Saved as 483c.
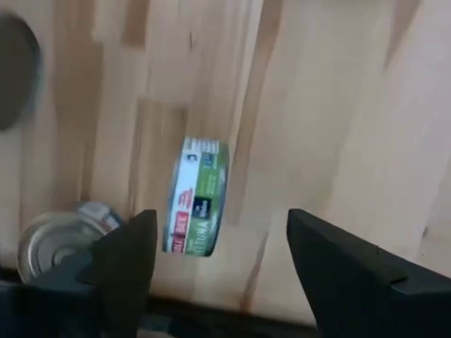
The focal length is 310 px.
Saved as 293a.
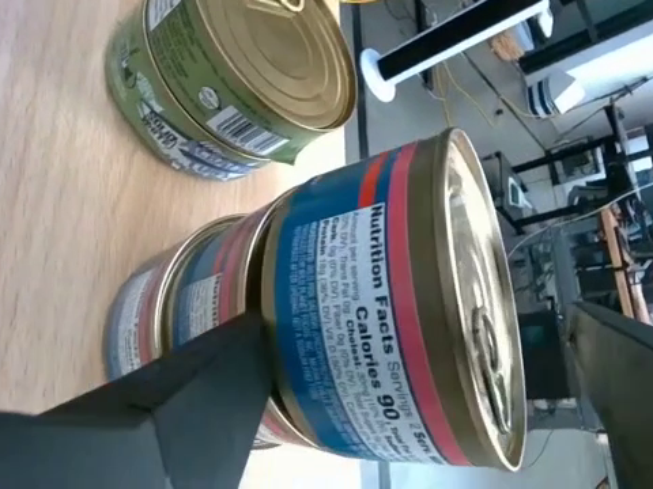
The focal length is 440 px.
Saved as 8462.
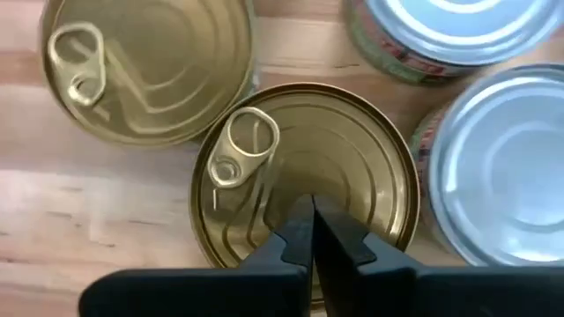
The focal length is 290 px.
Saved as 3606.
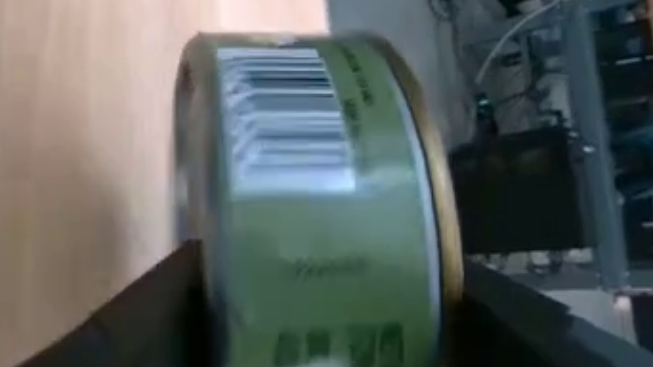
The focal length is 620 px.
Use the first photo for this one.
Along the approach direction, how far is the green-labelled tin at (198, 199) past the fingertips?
The green-labelled tin at (198, 199): 0.061 m.

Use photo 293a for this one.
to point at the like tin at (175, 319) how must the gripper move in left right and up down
It needs 0.074 m left and 0.012 m down.

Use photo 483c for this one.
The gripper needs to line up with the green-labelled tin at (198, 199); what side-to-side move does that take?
It comes to 0.010 m left.

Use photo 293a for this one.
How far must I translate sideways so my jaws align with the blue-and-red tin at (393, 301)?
About 0.009 m left, I think.

